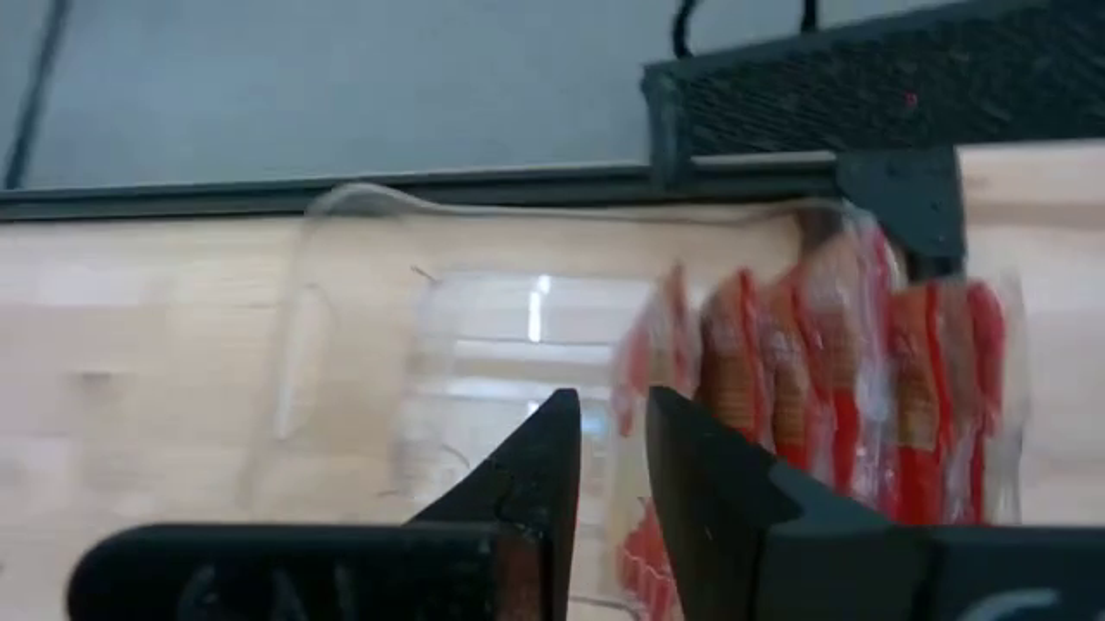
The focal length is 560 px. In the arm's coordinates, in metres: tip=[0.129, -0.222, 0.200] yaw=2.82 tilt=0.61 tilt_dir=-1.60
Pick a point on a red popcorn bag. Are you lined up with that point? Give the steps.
Red popcorn bag: pixel (734, 387)
Spot straight below the gripper: (650, 427)
Offset right in the image ≈ 0.028 m
Offset up in the image ≈ 0.007 m
Image right, in the arm's axes = (cos(yaw), sin(yaw)) = (cos(2.82), sin(2.82)) = (-0.949, 0.316)
Image up, in the arm's axes = (-sin(yaw), cos(yaw)) = (-0.316, -0.949)
Move = offset right * image right + offset up * image up = 0.028 * (-0.949, 0.316) + 0.007 * (-0.316, -0.949) = (-0.029, 0.002) m
Target = tip + move = (0.129, -0.222) + (-0.029, 0.002) = (0.100, -0.220) m
Distance to move = sqrt((-0.029)^2 + 0.002^2) = 0.029 m
Lined up (within 0.02 m)? 0.029 >= 0.02, so no
